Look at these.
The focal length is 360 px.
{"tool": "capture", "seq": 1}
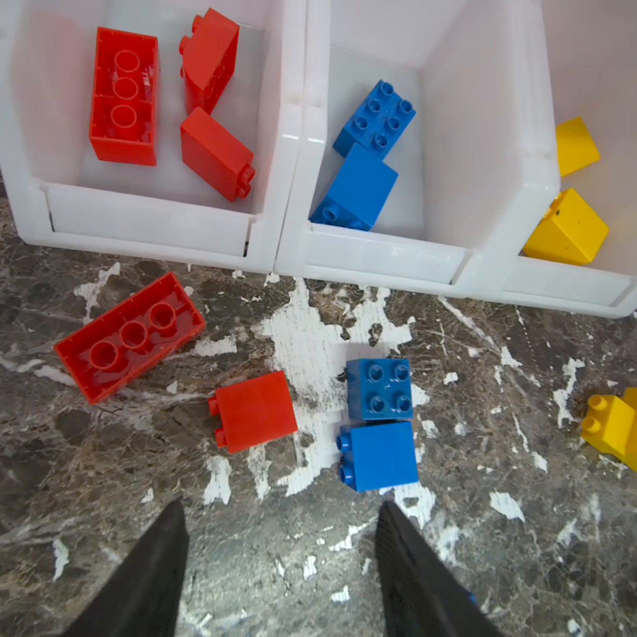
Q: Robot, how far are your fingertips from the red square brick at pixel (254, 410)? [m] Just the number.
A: 0.10
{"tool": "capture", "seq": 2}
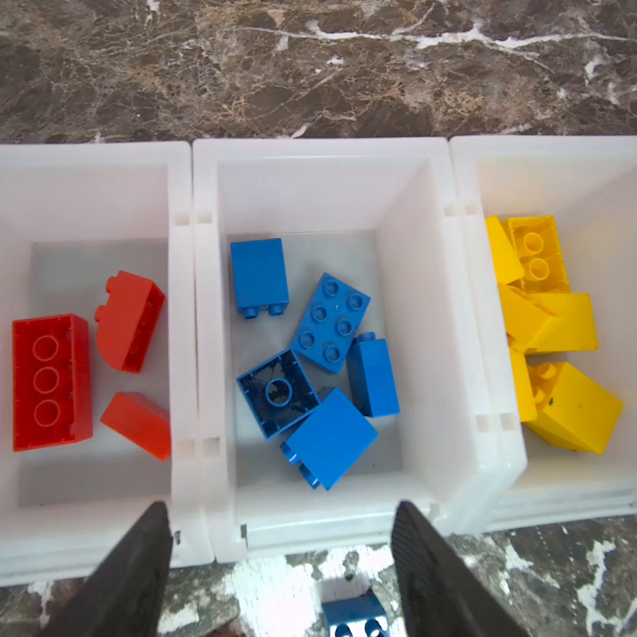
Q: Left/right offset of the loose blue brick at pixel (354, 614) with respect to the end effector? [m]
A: 0.04 right
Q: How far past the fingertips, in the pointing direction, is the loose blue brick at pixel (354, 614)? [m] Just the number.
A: 0.04
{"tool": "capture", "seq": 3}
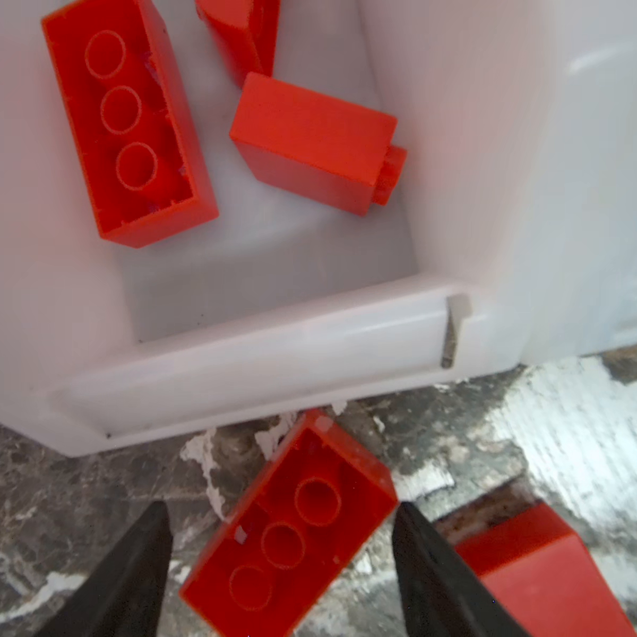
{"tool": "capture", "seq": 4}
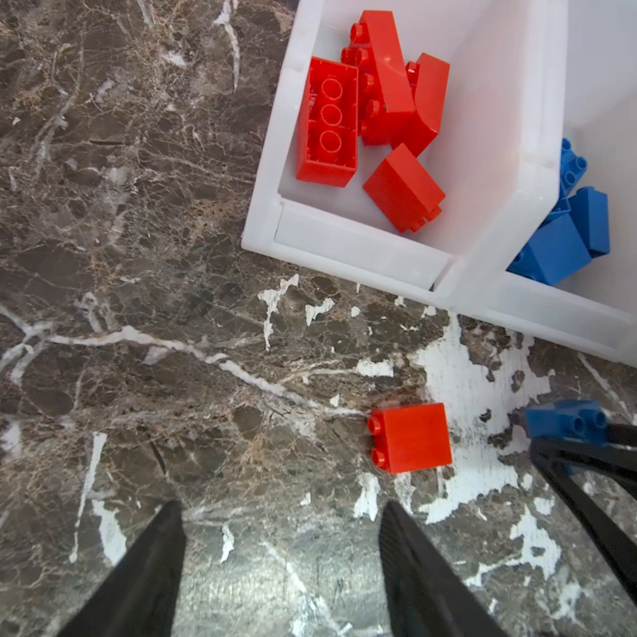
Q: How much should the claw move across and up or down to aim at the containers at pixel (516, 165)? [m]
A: 0.11 right, then 0.07 up
